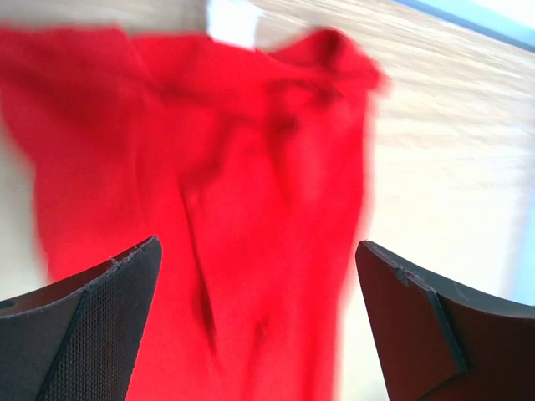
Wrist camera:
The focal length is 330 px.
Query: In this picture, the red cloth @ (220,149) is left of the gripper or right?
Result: left
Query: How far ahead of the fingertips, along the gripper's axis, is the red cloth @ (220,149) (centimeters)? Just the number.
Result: 9.7
